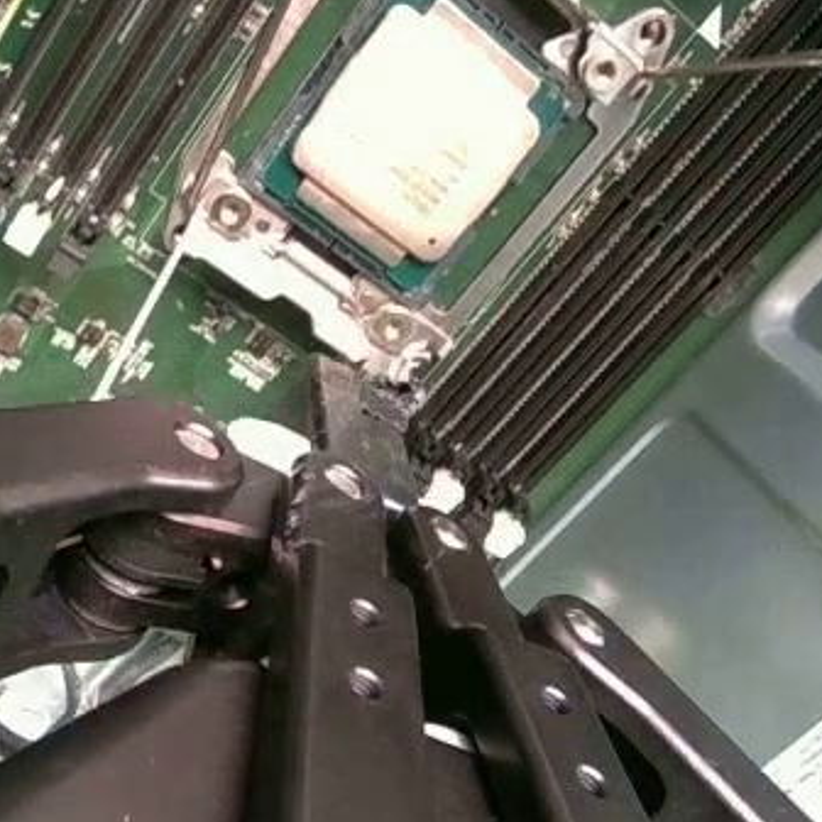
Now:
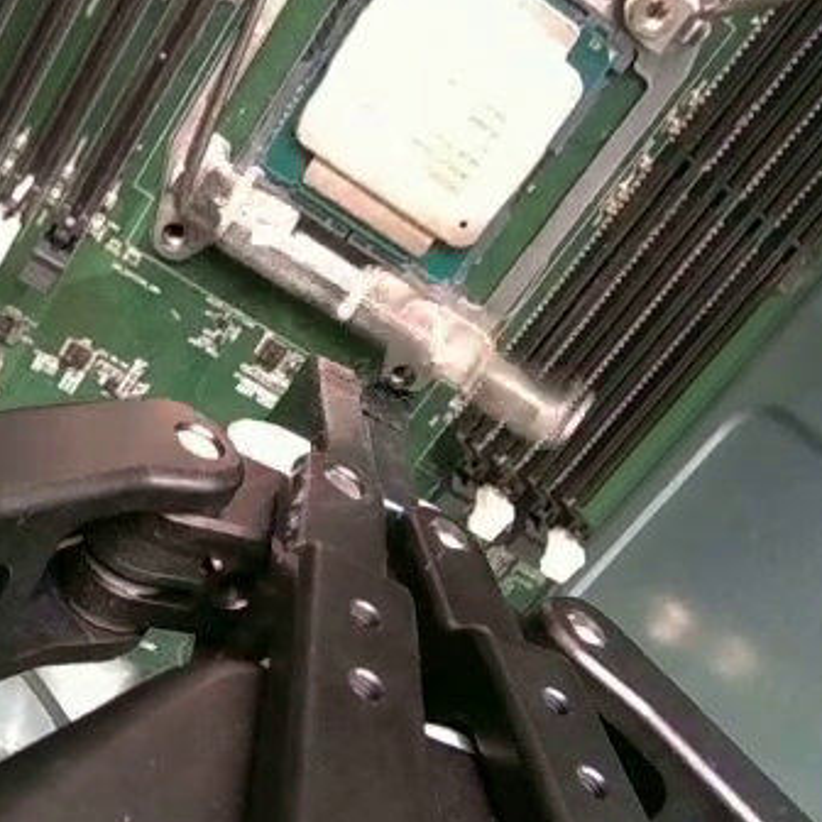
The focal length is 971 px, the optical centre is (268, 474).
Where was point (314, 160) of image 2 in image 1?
[306, 179]
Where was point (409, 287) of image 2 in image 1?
[383, 293]
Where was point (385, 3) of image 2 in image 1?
[373, 51]
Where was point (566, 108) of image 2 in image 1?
[526, 147]
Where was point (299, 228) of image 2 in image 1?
[290, 236]
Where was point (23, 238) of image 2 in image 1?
[52, 231]
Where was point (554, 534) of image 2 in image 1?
[499, 515]
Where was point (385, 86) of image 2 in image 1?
[370, 120]
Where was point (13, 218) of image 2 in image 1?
[45, 215]
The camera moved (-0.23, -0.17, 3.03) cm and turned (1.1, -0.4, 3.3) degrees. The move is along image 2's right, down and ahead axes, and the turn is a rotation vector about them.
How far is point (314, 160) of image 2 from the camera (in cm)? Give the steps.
In image 1: (306, 179)
Lens distortion: small
Corrected for the turn = (306, 179) rotated by (-1.1, 0.4, -3.3) degrees = (296, 197)
Disparity in y = 197 − 160 = 37 px
Pixels from centre = 197 − 474 = -277 px
Depth = (focal length × move down − pixels from centre × move ahead) / disparity = (971 × (-0.17) − (-277) × 3.03) / 37 = (-165.07 − (-839.31)) / 37 = 674.24 / 37 = 18.2 cm
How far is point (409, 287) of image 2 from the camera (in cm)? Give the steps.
In image 1: (383, 293)
Lens distortion: small
Corrected for the turn = (383, 293) rotated by (-1.1, 0.4, -3.3) degrees = (379, 306)
Disparity in x = 379 − 409 = -30 px
Pixels from centre = 379 − 268 = 111 px
Depth = (focal length × move right − pixels from centre × move ahead) / disparity = (971 × (-0.23) − 111 × 3.03) / (-30) = (-223.33 − 336.33) / (-30) = -559.66 / (-30) = 18.7 cm
